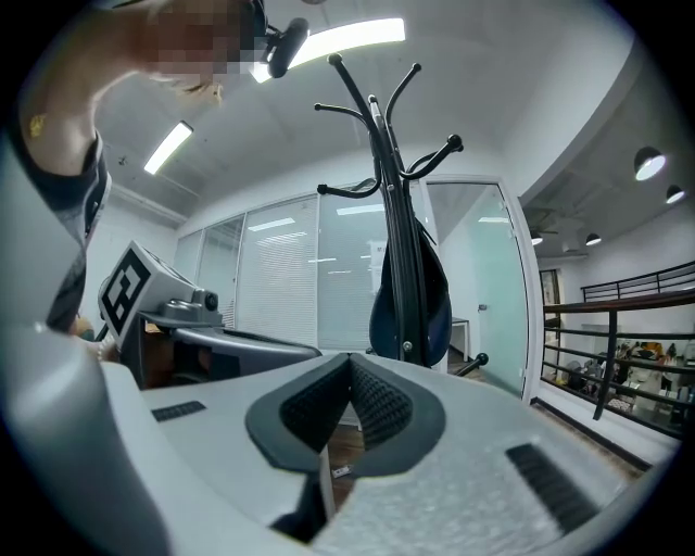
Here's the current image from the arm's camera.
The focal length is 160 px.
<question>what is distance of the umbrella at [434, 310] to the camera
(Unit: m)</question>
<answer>The camera is 0.257 metres from the umbrella at [434, 310].</answer>
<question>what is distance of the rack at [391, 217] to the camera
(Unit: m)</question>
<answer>The camera is 0.253 metres from the rack at [391, 217].</answer>
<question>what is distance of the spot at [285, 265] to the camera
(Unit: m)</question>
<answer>The camera is 1.641 metres from the spot at [285, 265].</answer>
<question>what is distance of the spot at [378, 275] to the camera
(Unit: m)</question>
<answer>The camera is 1.398 metres from the spot at [378, 275].</answer>
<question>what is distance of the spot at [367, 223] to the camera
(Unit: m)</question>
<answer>The camera is 1.524 metres from the spot at [367, 223].</answer>
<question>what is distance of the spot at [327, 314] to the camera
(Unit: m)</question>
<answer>The camera is 1.445 metres from the spot at [327, 314].</answer>
